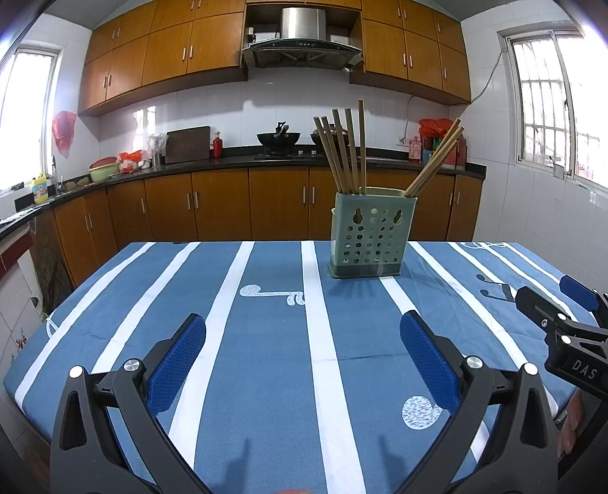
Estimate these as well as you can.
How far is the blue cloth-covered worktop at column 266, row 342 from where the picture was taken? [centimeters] 25.3 cm.
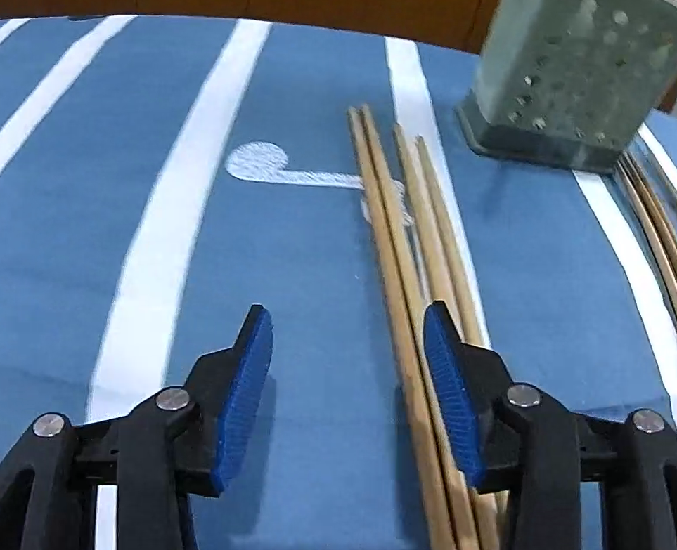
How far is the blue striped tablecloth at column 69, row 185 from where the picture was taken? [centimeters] 19.3 cm.
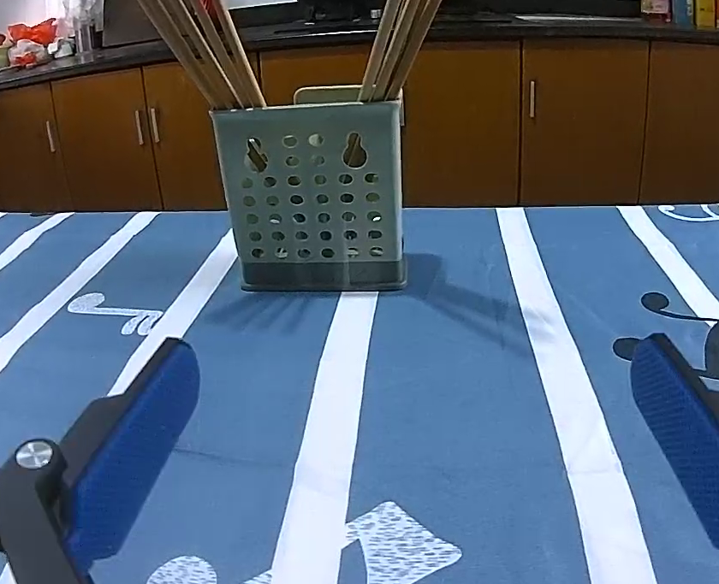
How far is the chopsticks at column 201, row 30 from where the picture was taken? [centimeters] 28.9 cm.
